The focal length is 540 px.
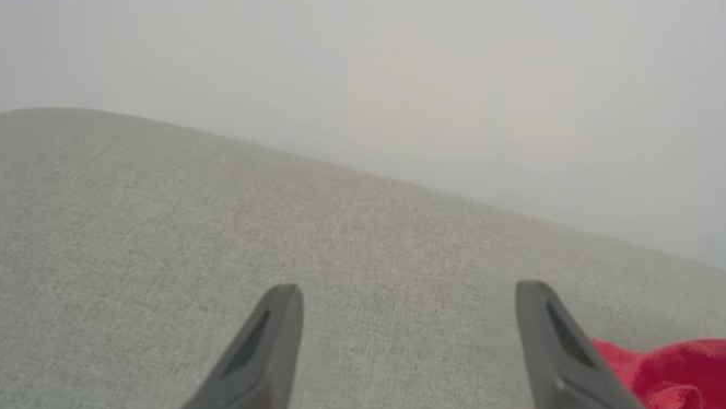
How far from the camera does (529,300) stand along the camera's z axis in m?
0.10

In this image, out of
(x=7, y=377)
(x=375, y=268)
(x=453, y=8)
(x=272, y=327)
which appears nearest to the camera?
(x=272, y=327)

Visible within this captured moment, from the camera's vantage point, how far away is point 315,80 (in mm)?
670

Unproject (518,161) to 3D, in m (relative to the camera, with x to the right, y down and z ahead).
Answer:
(0.202, -0.055, 0.684)

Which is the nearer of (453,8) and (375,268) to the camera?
(375,268)

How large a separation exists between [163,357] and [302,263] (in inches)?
3.94

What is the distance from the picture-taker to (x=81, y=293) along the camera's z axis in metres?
0.28

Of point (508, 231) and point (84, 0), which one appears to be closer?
point (508, 231)

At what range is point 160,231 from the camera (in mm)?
339

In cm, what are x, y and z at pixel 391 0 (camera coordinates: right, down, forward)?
(3.3, -23.2, 61.3)

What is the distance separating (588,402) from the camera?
0.07m

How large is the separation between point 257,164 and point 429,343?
0.774 feet

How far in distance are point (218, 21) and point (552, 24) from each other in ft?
1.28

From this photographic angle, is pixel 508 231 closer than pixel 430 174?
Yes

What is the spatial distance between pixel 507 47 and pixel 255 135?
0.34 m

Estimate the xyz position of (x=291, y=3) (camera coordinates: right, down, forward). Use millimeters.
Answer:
(-82, -231, 631)

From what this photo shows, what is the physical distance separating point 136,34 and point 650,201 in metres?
0.69

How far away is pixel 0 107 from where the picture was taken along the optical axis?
0.75 meters

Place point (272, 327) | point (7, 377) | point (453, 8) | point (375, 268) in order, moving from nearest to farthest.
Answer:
1. point (272, 327)
2. point (7, 377)
3. point (375, 268)
4. point (453, 8)

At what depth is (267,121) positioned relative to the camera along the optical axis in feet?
2.31

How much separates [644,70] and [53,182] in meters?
0.61

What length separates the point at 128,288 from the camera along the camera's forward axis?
0.954 ft

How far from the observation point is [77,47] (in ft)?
2.28
